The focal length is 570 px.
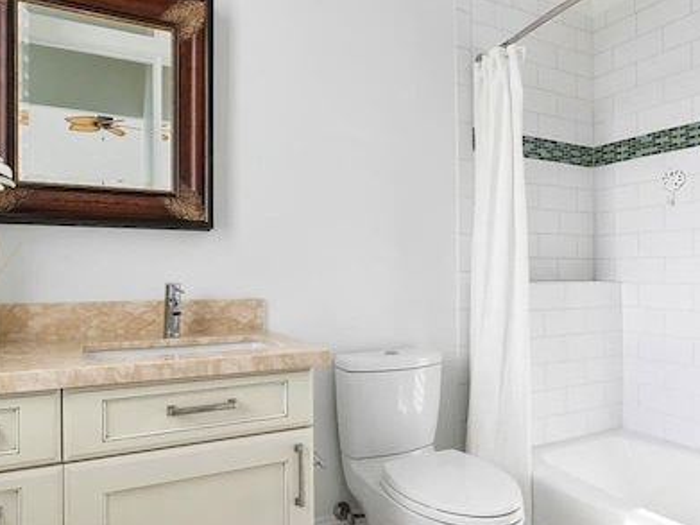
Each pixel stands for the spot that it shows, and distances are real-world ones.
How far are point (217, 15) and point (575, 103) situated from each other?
1768 millimetres

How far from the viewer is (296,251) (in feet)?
6.77

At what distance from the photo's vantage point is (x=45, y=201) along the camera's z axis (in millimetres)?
1715

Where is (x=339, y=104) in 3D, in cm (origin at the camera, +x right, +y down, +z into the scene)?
(-3, -59, 215)

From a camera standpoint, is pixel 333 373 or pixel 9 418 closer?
pixel 9 418

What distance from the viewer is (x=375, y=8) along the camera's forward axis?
2.23 meters

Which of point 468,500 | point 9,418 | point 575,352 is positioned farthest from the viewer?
point 575,352

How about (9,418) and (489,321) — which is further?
(489,321)

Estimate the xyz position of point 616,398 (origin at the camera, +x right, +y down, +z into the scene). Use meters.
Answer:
(1.28, 0.65, 2.61)

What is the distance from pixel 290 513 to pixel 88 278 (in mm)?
944

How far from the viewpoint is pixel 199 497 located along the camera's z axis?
1340 mm

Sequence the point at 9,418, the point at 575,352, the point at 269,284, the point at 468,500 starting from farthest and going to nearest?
1. the point at 575,352
2. the point at 269,284
3. the point at 468,500
4. the point at 9,418

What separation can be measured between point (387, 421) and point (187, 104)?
126 centimetres

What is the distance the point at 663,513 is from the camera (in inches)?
86.8

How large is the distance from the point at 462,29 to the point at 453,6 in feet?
0.33

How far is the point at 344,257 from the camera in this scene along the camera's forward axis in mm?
2149

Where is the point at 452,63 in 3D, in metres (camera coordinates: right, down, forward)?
(0.44, -0.84, 2.38)

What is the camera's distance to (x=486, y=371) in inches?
86.6

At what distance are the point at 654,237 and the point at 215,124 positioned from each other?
1954 millimetres

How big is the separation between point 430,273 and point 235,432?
1179 mm

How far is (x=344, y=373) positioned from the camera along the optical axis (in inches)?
78.1

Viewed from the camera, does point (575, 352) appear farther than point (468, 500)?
Yes

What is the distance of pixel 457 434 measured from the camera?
2.37 m
